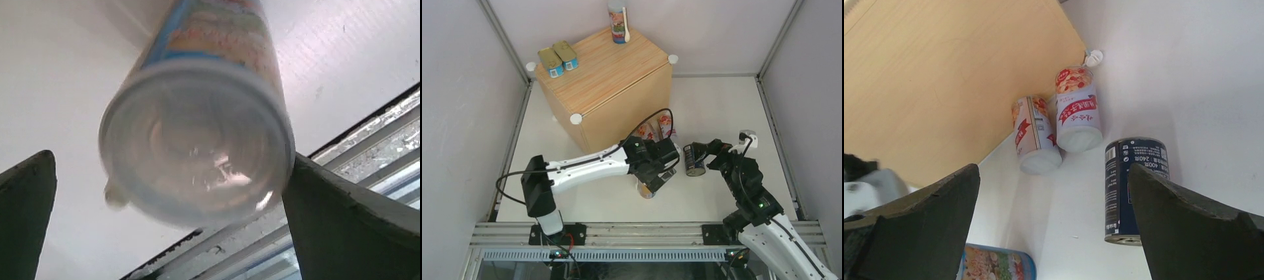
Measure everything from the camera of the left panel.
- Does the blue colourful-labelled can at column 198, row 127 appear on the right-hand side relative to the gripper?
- Yep
